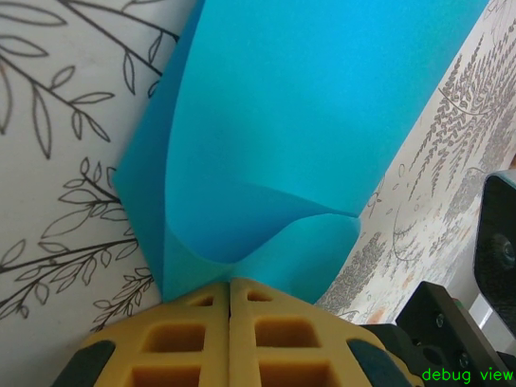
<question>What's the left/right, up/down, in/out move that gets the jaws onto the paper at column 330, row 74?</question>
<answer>2.2 cm right, then 5.3 cm up, then 1.4 cm forward.</answer>
